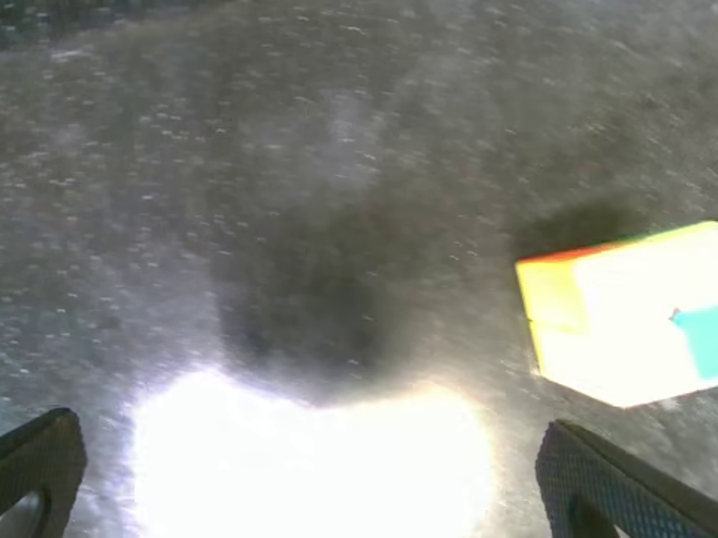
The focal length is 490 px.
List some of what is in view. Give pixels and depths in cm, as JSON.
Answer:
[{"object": "multicoloured puzzle cube", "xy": [643, 316], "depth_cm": 16.9}]

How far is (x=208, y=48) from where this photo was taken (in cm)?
21.3

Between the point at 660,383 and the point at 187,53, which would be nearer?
the point at 660,383

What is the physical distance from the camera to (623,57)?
22.8 cm

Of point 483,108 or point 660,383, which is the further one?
point 483,108

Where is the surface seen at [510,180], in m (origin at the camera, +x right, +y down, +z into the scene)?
(0.065, -0.039, 0.221)

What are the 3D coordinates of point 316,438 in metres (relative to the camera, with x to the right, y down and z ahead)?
(-0.018, 0.072, 0.206)

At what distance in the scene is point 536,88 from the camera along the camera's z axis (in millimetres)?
224

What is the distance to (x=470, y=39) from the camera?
0.731ft

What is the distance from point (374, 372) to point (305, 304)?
42 millimetres

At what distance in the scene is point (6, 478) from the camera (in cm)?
6.7

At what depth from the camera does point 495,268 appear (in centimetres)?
21.8

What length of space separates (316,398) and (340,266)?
0.188 feet

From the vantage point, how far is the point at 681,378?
16.8 centimetres

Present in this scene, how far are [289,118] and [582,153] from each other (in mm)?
129

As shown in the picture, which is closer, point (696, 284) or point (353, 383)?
point (696, 284)

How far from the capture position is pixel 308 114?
0.706 ft

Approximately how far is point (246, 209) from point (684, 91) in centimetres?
19.9
